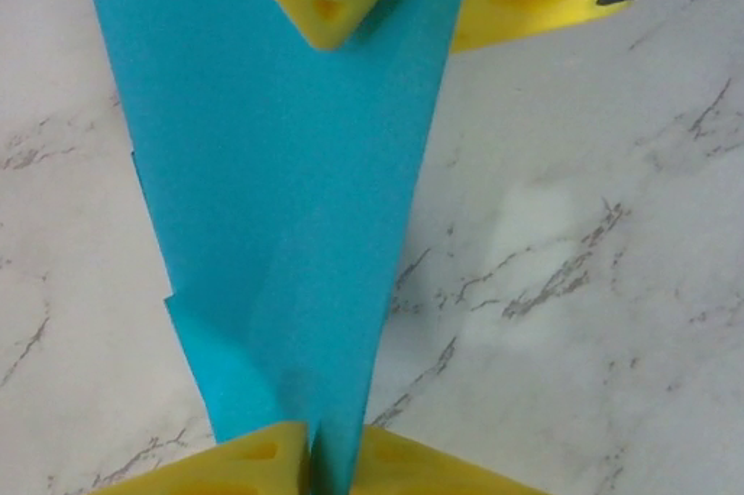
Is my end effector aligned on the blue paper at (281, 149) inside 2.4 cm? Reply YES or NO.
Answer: NO
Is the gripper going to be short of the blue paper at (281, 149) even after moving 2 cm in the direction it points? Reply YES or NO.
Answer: YES
